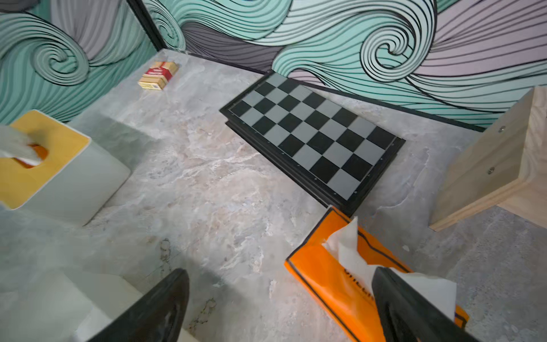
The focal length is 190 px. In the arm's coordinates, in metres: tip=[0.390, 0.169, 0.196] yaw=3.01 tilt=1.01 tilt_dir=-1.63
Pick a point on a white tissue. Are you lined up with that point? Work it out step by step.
White tissue: at (437, 289)
Where the gripper would land if lowered straight down: (295, 288)
Error right in the image ≈ 0.123 m
Error up in the image ≈ -0.003 m
Image right, in the arm's axes = (cos(yaw), sin(yaw)) = (cos(3.01), sin(3.01)) = (-0.991, 0.131)
Image up, in the arm's axes = (-sin(yaw), cos(yaw)) = (-0.131, -0.991)
Move = error right × image right + error up × image up = 0.123 × (-0.991, 0.131) + (-0.003) × (-0.131, -0.991) = (-0.121, 0.019) m
New position = tip + move = (0.390, 0.169) + (-0.121, 0.019) = (0.269, 0.188) m
Distance to move = √((-0.121)² + 0.019²) = 0.122 m
Lined up (within 0.02 m)? 0.122 ≥ 0.02, so no
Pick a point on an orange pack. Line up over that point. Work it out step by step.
Orange pack: at (329, 283)
Where the gripper would land if lowered straight down: (295, 288)
Error right in the image ≈ 0.036 m
Error up in the image ≈ 0.003 m
Image right, in the arm's axes = (cos(yaw), sin(yaw)) = (cos(3.01), sin(3.01)) = (-0.991, 0.131)
Image up, in the arm's axes = (-sin(yaw), cos(yaw)) = (-0.131, -0.991)
Move = error right × image right + error up × image up = 0.036 × (-0.991, 0.131) + 0.003 × (-0.131, -0.991) = (-0.036, 0.002) m
New position = tip + move = (0.390, 0.169) + (-0.036, 0.002) = (0.354, 0.171) m
Distance to move = √((-0.036)² + 0.002²) = 0.036 m
Lined up before the move (within 0.02 m)? 0.036 ≥ 0.02, so no
